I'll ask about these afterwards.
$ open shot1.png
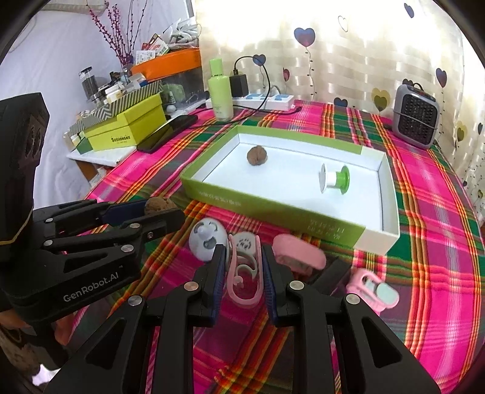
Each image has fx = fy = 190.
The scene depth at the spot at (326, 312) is 0.063 metres.
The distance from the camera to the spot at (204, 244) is 0.165 metres.
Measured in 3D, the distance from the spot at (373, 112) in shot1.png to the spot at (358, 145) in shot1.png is 0.373 metres.
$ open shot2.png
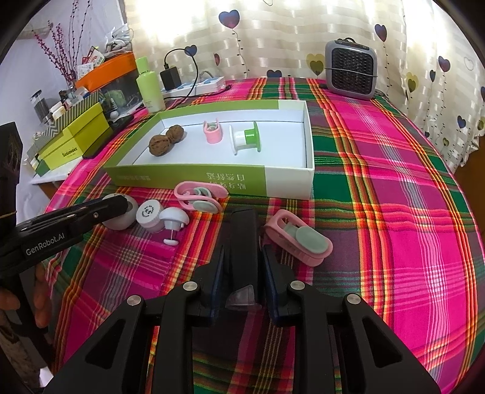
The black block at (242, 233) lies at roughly 0.113 metres from the camera.
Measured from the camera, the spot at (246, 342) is 0.092 metres away.
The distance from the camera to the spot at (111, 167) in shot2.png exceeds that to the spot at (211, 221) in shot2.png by 0.027 metres.
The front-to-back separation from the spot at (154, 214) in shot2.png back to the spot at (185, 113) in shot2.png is 0.119 metres.
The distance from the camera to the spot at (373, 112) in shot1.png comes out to 0.415 metres.
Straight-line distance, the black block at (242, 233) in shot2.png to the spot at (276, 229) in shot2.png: 0.023 metres.
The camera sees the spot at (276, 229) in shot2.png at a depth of 0.120 metres.
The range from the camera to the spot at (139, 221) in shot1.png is 0.112 metres.
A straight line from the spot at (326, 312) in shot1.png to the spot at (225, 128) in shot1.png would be 0.383 metres long.
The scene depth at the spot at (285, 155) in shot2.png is 0.196 metres.
